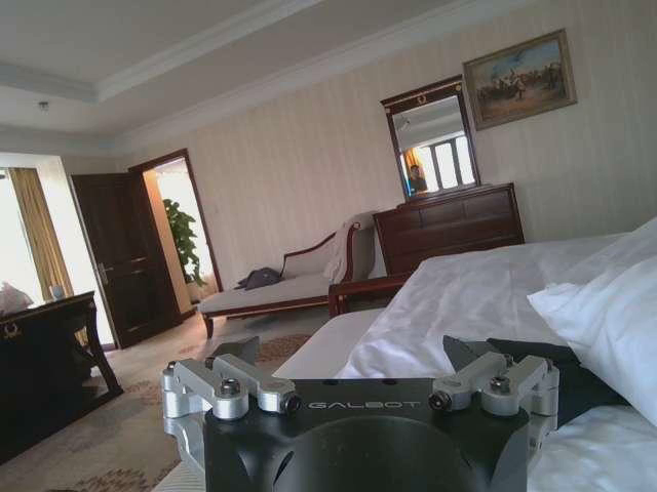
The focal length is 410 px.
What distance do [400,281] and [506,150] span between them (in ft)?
7.241

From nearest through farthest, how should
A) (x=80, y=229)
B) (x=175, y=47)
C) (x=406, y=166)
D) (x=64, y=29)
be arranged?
(x=64, y=29), (x=175, y=47), (x=406, y=166), (x=80, y=229)

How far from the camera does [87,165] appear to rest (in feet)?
15.050

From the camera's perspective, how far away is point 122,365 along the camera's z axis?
3.823 metres

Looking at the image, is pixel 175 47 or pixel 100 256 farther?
pixel 100 256

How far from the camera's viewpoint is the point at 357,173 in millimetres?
4027

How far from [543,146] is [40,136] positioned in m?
4.825

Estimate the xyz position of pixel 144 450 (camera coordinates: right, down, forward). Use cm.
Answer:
(-94.5, 101.9, 205.2)

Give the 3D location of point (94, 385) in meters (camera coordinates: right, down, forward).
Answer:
(-1.831, 1.054, 3.140)

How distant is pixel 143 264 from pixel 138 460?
336.7cm

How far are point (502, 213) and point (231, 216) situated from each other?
285.2 centimetres

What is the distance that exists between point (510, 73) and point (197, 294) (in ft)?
15.617

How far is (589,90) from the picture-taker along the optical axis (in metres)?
3.250

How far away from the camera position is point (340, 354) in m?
1.521

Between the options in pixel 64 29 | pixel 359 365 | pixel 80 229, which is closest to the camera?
pixel 359 365

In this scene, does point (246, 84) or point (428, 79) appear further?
point (246, 84)

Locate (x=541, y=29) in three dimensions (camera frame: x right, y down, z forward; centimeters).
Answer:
(174.3, -182.9, 329.0)

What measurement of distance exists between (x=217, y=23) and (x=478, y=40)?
2186 millimetres

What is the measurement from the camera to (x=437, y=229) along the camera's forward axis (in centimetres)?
338.6

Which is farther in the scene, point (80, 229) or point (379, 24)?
point (80, 229)

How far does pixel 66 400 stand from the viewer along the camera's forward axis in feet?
9.621

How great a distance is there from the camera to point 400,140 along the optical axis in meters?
3.783

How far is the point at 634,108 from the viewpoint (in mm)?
3169
